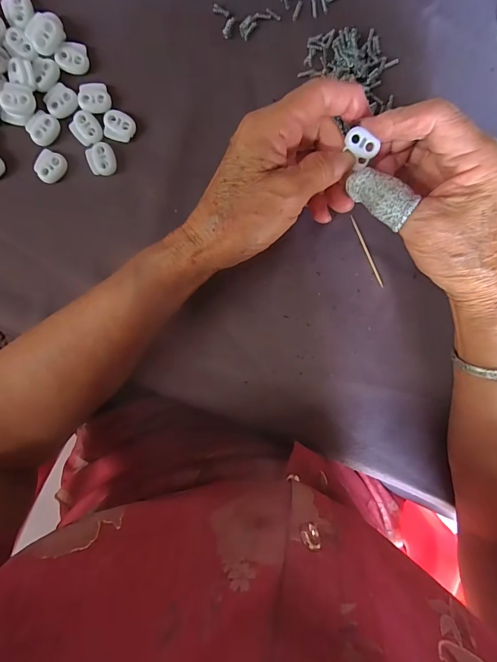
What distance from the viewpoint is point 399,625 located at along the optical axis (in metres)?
0.167

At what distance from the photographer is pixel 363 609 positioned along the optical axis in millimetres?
161

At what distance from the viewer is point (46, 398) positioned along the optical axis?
224 mm

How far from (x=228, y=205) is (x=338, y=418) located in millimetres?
192

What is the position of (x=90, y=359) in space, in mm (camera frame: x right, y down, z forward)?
(-100, 18, 221)

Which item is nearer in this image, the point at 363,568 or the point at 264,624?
the point at 264,624

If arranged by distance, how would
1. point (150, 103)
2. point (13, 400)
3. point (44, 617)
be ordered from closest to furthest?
point (44, 617) < point (13, 400) < point (150, 103)

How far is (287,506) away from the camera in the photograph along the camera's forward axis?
0.202 meters

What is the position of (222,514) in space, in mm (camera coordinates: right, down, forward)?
(-14, 101, 193)

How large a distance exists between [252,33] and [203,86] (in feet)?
0.168

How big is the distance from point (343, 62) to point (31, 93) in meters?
0.222

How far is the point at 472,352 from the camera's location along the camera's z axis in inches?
9.60

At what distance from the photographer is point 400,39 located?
25.9cm

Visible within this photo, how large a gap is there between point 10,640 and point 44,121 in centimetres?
29.3

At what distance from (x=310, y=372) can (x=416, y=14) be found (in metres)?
0.280

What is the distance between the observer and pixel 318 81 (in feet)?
0.647

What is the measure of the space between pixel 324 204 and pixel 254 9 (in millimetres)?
149

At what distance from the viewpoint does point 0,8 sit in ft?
0.777

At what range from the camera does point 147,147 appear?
25.5cm

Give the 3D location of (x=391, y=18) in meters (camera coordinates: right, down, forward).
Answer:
(0.105, -0.231, 0.257)

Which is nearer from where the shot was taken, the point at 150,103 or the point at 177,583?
the point at 177,583

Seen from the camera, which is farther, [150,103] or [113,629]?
[150,103]

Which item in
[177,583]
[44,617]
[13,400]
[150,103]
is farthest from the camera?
[150,103]
